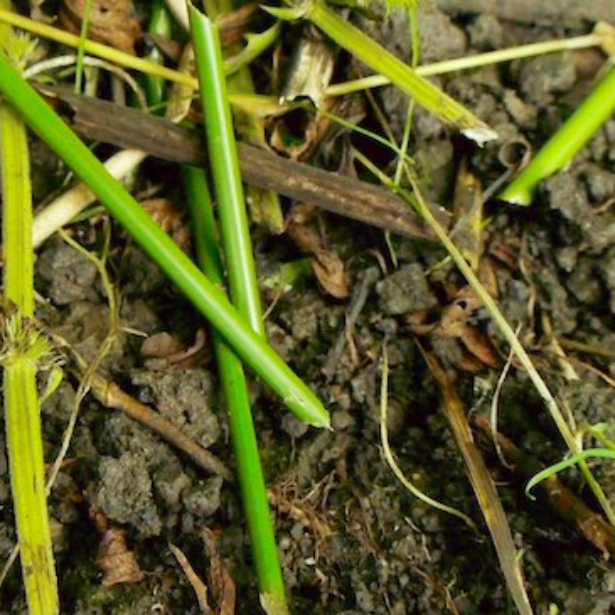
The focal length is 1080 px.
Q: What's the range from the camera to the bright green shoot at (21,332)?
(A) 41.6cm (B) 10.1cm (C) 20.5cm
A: (C) 20.5cm
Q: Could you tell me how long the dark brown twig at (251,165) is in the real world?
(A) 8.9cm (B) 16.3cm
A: (A) 8.9cm
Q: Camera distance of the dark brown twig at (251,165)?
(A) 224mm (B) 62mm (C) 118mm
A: (A) 224mm
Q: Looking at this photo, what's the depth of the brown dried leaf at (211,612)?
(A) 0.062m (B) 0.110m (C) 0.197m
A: (C) 0.197m
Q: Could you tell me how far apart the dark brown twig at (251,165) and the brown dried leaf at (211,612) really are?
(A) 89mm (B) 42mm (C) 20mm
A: (A) 89mm
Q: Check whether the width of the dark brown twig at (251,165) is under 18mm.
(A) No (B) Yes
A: (B) Yes
